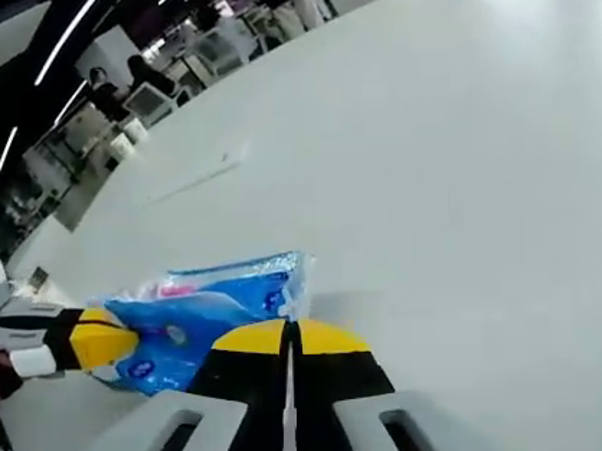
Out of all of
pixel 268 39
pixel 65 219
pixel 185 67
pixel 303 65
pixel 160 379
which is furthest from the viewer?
pixel 65 219

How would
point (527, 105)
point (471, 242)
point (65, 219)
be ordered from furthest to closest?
point (65, 219) → point (527, 105) → point (471, 242)

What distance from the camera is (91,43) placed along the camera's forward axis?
3.740 metres

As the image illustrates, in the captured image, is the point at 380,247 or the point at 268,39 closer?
the point at 380,247

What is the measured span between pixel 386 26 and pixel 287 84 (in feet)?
0.776

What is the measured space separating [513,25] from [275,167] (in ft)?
1.310

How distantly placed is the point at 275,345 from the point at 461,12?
0.571 metres

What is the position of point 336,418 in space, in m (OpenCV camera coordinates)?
(0.008, 0.044, 0.058)

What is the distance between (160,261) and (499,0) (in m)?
0.695

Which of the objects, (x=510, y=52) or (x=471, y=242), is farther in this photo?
(x=510, y=52)

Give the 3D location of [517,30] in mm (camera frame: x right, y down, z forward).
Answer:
(300, -247, 269)

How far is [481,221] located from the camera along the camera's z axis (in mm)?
178

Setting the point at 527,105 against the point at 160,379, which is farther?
the point at 527,105

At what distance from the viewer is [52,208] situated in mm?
4136

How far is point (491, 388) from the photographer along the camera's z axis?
0.384ft

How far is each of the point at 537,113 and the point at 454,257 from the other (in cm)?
15.9

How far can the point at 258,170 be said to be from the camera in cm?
37.5

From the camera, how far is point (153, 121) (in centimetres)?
265.7

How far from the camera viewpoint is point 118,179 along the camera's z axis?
0.841m

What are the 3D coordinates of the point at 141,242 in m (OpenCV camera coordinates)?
(-0.246, 0.033, 0.429)

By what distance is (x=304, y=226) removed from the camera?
26.7 centimetres

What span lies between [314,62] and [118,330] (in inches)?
22.21

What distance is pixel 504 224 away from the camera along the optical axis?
0.167 meters
